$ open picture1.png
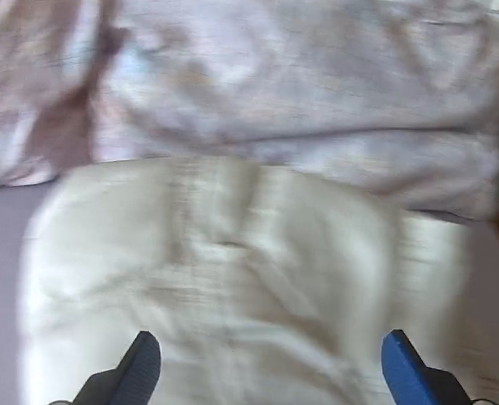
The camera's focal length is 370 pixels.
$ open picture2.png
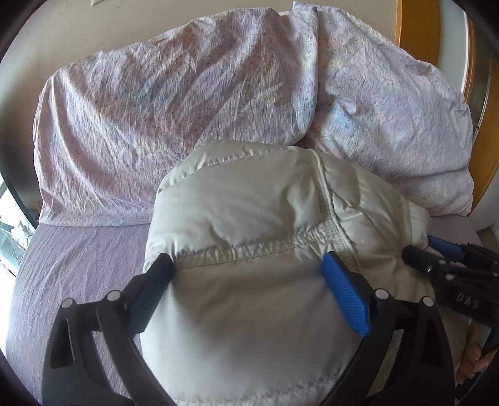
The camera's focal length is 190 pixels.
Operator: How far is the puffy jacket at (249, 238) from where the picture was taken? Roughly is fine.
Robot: approx. 0.12 m
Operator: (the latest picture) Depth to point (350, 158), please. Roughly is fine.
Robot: approx. 0.25 m
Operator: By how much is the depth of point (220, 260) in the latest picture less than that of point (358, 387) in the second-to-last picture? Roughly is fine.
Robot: 0.03 m
